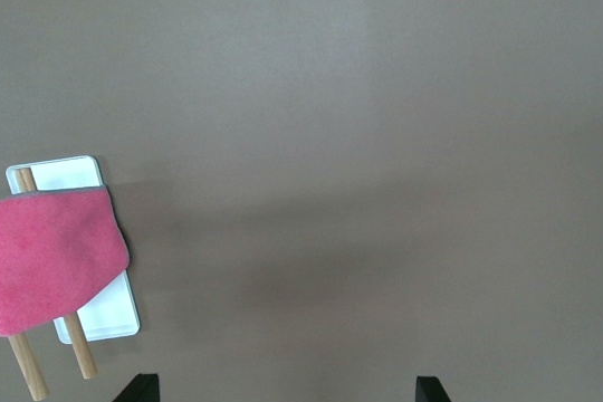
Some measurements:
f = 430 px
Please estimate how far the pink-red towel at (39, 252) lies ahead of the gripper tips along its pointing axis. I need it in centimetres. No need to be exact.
28
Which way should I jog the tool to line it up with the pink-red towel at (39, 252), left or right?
left
